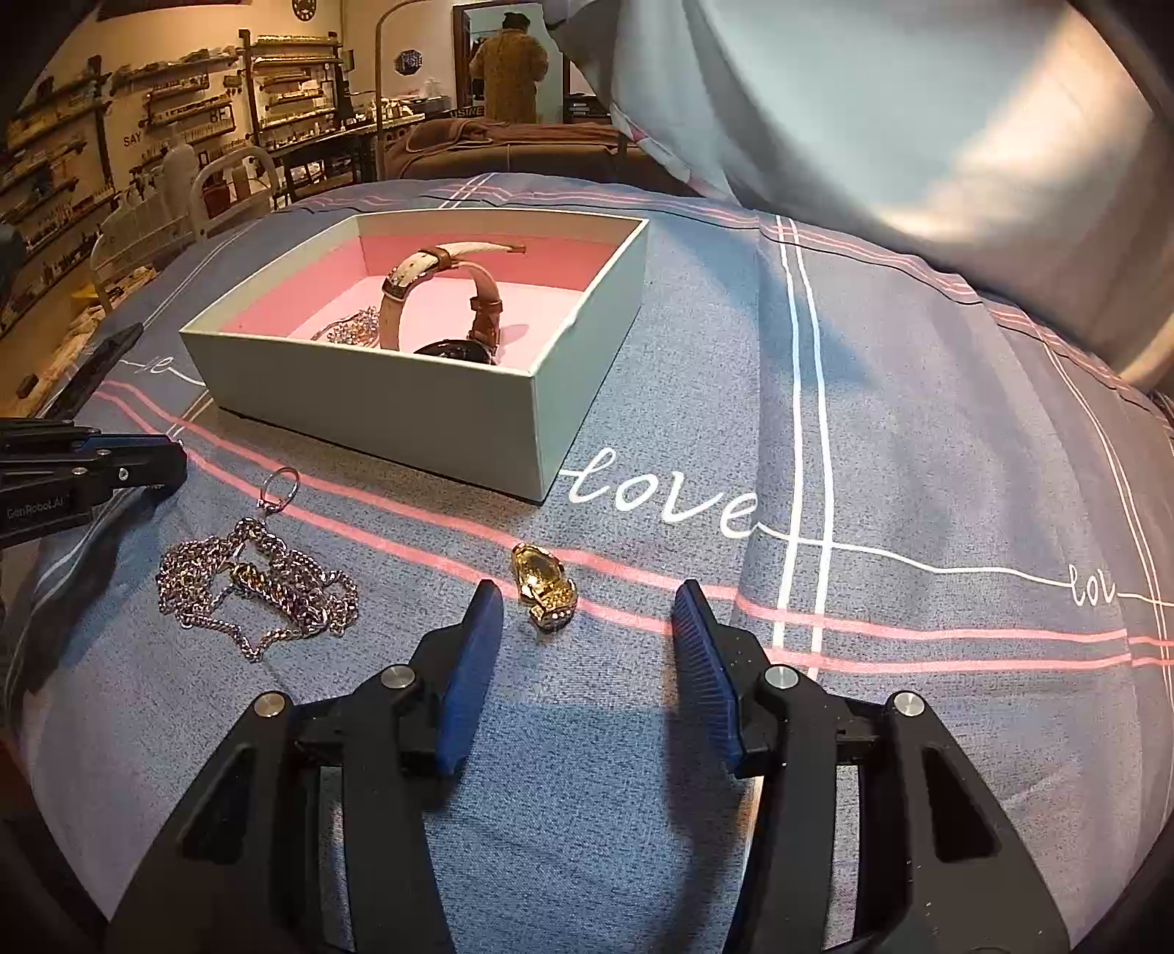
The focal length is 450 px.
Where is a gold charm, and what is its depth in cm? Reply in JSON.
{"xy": [548, 591], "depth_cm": 12.0}
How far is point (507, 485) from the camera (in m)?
0.142
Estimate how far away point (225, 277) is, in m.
0.310
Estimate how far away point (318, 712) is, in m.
0.067
